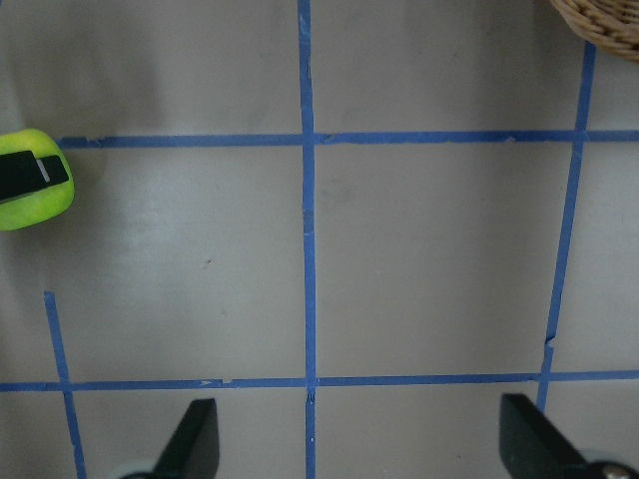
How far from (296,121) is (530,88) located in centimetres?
20.2

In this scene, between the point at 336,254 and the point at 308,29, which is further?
the point at 336,254

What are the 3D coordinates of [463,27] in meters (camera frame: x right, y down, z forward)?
(0.116, -0.174, 0.380)

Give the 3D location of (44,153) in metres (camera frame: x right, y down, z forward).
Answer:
(-0.212, -0.066, 0.354)

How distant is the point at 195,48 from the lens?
38.0cm

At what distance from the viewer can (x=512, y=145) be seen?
40.8 centimetres

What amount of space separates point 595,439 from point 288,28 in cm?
51.9

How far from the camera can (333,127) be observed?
40.0 cm

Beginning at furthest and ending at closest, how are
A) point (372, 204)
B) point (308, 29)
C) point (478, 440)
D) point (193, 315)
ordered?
point (478, 440) > point (193, 315) > point (372, 204) > point (308, 29)

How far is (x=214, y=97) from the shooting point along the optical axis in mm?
391

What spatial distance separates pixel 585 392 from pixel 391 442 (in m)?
0.208

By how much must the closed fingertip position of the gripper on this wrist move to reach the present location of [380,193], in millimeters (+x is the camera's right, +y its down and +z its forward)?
(42, -99, 257)

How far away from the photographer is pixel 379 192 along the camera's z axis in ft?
1.368

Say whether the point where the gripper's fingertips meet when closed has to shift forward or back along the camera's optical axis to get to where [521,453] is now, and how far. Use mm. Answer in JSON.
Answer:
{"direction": "back", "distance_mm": 31}

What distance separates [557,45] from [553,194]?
12.6cm

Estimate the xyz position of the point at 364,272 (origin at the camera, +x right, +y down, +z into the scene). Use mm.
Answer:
(41, 32, 439)

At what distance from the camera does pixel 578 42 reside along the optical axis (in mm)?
384

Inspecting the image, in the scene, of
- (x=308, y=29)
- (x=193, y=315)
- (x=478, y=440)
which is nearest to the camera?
(x=308, y=29)

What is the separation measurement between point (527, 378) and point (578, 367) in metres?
0.053

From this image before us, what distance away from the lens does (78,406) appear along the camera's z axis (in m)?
0.474

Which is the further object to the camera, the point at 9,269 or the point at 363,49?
the point at 9,269

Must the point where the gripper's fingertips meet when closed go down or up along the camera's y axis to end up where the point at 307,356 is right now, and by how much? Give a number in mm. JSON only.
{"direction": "down", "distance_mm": 59}

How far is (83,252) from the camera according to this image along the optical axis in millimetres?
428

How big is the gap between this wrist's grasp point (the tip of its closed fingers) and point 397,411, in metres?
0.351

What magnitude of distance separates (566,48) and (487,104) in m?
0.077

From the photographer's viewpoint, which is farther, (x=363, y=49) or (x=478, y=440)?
(x=478, y=440)

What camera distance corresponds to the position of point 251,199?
417 millimetres
